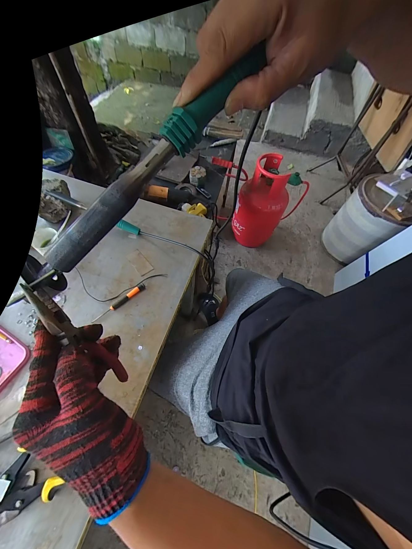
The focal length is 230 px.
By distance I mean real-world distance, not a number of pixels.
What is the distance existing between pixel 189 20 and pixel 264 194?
5.911 feet

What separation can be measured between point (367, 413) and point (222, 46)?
309 millimetres

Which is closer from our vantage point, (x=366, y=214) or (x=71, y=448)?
(x=71, y=448)

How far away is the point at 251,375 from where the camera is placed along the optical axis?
414mm

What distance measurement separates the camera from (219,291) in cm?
141.9

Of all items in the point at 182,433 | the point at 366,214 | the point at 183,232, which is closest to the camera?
the point at 183,232

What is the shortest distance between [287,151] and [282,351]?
2.568 m

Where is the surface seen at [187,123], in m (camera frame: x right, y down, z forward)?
(-0.015, -0.118, 0.176)

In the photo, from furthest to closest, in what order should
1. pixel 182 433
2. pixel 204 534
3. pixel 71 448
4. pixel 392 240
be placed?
pixel 392 240, pixel 182 433, pixel 204 534, pixel 71 448

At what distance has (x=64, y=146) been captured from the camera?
4.398ft

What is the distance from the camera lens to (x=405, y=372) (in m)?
0.182

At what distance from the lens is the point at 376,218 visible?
1.272 meters

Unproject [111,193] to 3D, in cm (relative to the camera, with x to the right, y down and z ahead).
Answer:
(-7.6, -6.5, 18.1)

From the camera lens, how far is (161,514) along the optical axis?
187 mm

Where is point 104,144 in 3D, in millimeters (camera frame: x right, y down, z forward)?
(-704, -900, 1558)

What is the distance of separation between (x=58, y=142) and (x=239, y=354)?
5.234ft

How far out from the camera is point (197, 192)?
0.977 metres

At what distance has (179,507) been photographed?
199 millimetres

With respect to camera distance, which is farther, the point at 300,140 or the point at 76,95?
the point at 300,140

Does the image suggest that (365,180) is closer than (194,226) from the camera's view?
No

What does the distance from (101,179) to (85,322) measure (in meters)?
1.402

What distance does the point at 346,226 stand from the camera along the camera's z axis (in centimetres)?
142.6

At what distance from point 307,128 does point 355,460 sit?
2.775 m
